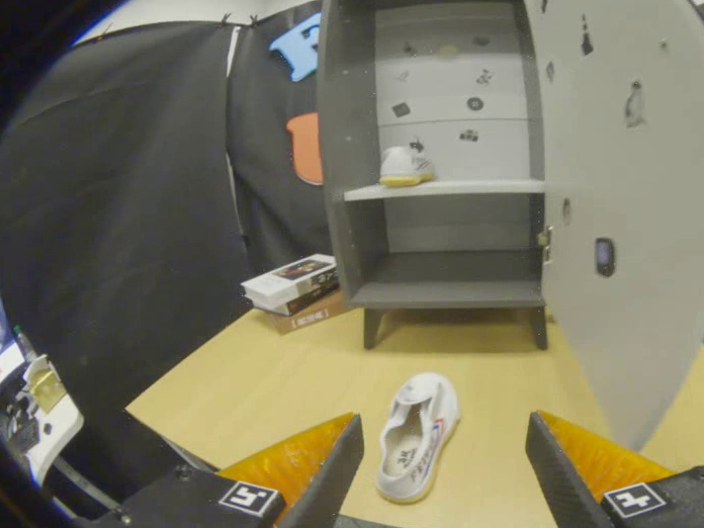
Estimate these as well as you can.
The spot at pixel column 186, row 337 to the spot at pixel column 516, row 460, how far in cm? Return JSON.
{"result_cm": 115.4}
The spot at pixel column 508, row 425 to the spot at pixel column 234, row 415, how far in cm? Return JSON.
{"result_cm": 43.5}
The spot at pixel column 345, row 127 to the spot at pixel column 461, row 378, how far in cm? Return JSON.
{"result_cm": 55.8}
